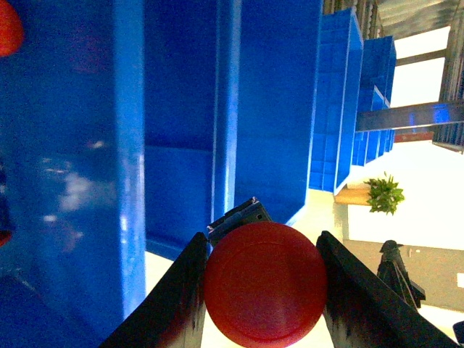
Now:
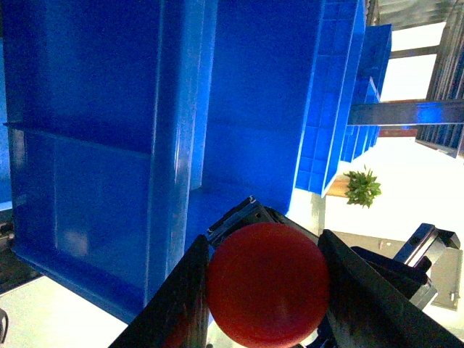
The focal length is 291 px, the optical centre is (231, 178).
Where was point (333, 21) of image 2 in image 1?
[330, 44]
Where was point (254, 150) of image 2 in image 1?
[271, 156]
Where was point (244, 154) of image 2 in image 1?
[264, 161]
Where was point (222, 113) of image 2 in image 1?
[243, 128]
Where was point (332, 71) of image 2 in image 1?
[333, 85]
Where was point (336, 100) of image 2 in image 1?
[339, 109]
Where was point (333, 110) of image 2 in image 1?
[338, 118]
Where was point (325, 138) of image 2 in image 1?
[333, 143]
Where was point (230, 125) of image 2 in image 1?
[250, 138]
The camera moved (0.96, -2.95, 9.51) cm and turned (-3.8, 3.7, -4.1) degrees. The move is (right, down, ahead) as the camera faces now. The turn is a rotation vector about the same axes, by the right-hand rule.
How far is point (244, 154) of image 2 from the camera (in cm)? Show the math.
Match in image 1: (264, 161)
Lens distortion: small
Corrected for the turn = (264, 161) rotated by (3.8, -3.7, 4.1) degrees = (247, 143)
Disparity in y = 143 - 154 = -11 px
Pixels from centre = 143 - 178 = -35 px
Depth = (focal length * move down - pixels from centre * move ahead) / disparity = (291 * (-2.95) - (-35) * 9.51) / (-11) = (-858.45 - (-332.85)) / (-11) = -525.6 / (-11) = 47.8 cm
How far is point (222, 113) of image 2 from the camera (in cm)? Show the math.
Match in image 1: (243, 128)
Lens distortion: small
Corrected for the turn = (243, 128) rotated by (3.8, -3.7, 4.1) degrees = (229, 108)
Disparity in x = 229 - 222 = 7 px, too small to triangulate
Estimated depth ~ 48.7 cm
